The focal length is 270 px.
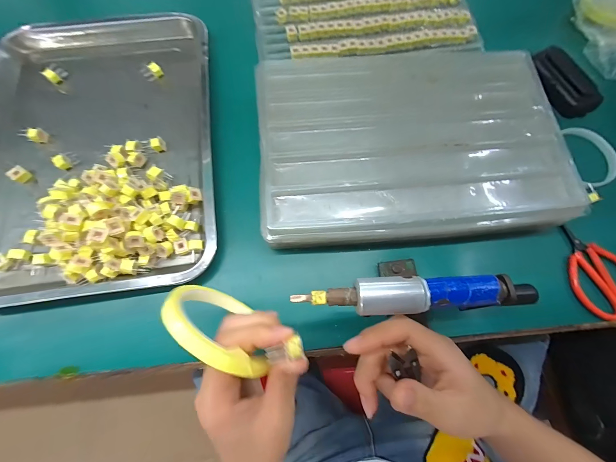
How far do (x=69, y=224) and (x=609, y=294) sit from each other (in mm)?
562

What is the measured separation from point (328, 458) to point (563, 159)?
18.71 inches

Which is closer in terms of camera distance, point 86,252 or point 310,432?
point 86,252

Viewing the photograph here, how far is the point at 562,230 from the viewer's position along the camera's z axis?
31.3cm

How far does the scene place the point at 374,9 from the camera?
400mm

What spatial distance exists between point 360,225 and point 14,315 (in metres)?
0.391

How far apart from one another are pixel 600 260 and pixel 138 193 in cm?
52.3

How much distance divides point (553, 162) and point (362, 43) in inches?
11.11

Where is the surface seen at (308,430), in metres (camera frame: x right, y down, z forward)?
(0.001, 0.297, 0.398)

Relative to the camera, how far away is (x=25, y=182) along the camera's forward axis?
0.321 m

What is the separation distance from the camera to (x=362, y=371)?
20.5 cm

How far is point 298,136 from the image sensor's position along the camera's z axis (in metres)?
0.300

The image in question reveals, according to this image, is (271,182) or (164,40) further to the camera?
(164,40)

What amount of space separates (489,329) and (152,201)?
0.398 meters

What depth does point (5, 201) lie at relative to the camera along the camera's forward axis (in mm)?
313

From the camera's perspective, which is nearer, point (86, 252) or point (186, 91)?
point (86, 252)

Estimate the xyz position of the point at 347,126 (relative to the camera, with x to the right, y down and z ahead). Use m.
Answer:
(0.045, -0.121, 0.308)

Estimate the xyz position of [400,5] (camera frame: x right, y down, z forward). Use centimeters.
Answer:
(14.0, -34.0, 40.3)

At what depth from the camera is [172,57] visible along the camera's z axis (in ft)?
1.261

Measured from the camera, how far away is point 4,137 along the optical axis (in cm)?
32.6

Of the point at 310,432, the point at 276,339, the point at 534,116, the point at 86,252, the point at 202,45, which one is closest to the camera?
the point at 276,339

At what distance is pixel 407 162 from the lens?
0.290 meters

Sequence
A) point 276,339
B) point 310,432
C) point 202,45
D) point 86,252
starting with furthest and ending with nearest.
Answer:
point 310,432, point 202,45, point 86,252, point 276,339
